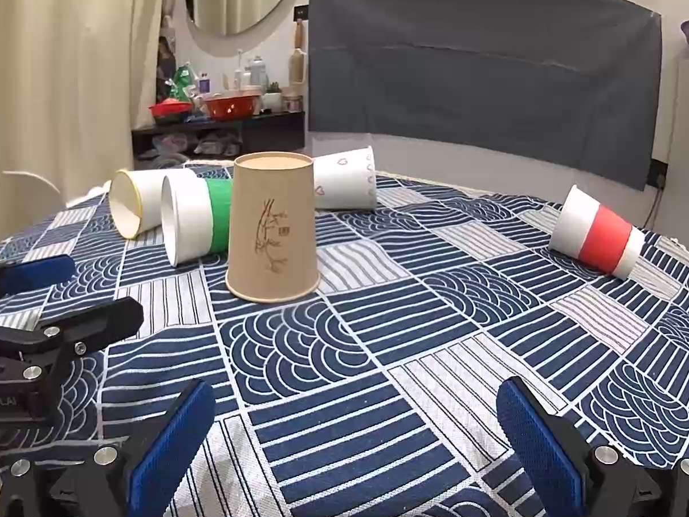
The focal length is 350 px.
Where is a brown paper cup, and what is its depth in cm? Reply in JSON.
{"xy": [273, 229], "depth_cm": 20.3}
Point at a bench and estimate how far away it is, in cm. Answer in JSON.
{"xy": [410, 361], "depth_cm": 18.3}
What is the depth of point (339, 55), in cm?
97.3
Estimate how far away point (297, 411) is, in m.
0.15
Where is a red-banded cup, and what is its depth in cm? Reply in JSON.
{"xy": [597, 232], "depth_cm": 26.3}
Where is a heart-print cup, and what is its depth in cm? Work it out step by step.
Position in the image: (347, 178)
Edges: (343, 151), (346, 209)
Apparent size = √((346 − 343)² + (209 − 151)²) = 58 px
Real size ≈ 6.2 cm
Distance from the camera = focal length × real size ÷ apparent size = 350 × 6.2 ÷ 58 = 37.4 cm
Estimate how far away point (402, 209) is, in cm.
39.0
